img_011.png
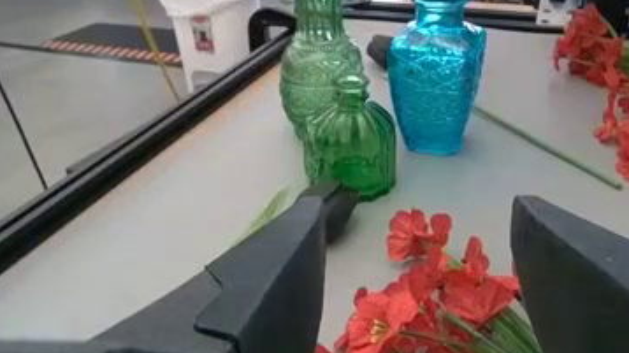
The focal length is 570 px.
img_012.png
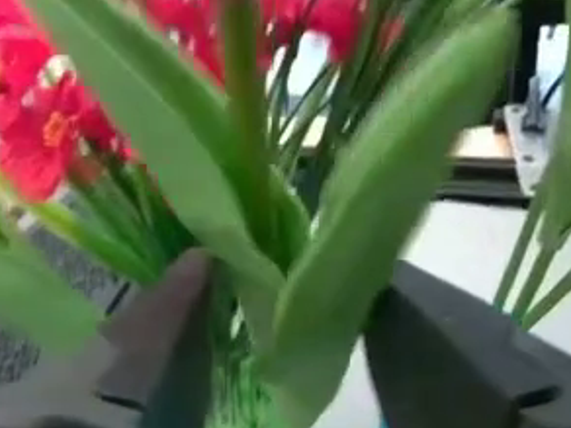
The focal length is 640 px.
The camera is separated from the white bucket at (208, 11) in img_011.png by 2.1 metres.
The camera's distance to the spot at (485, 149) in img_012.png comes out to 0.7 metres.
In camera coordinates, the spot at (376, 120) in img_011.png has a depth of 0.4 metres.
